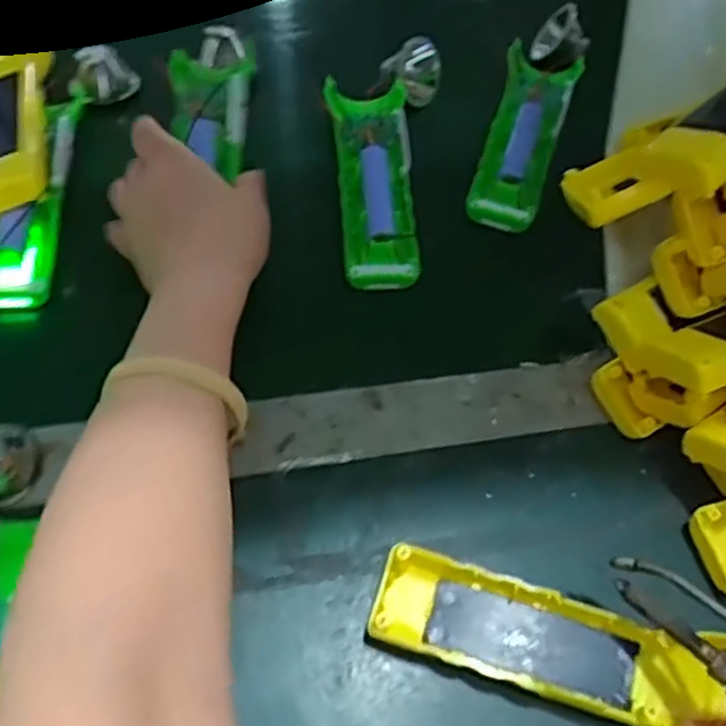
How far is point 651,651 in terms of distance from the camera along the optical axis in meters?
0.348

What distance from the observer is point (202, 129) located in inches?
18.54

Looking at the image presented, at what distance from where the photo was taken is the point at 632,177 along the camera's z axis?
401 millimetres

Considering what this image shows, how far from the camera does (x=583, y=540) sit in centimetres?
39.3

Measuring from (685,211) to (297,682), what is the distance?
293 mm

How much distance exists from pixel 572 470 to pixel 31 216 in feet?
1.100

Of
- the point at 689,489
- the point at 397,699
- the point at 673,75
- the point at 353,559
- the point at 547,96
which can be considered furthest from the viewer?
the point at 547,96

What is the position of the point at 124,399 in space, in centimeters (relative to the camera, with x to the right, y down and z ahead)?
(-9.1, 1.4, 29.6)

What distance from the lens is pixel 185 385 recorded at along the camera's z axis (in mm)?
313

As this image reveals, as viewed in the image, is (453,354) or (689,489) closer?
(689,489)

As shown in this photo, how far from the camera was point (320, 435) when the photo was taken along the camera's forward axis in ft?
1.330

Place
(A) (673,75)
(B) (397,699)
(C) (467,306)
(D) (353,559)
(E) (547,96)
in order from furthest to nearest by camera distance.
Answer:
(C) (467,306)
(E) (547,96)
(A) (673,75)
(D) (353,559)
(B) (397,699)

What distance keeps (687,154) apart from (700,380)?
4.22 inches

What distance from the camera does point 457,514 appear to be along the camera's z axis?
39.5 cm

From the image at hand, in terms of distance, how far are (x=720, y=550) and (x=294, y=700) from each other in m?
0.225

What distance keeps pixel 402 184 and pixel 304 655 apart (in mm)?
286

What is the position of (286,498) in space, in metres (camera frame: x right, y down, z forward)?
(-0.038, 0.066, 0.382)

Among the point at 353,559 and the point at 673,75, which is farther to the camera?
the point at 673,75

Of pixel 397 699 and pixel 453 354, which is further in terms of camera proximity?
pixel 453 354

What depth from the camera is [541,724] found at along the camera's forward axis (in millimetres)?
335

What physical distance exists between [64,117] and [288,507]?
287 millimetres

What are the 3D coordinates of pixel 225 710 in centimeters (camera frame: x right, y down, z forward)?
(-4.4, 11.1, 24.9)

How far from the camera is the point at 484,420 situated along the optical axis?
42.0 centimetres
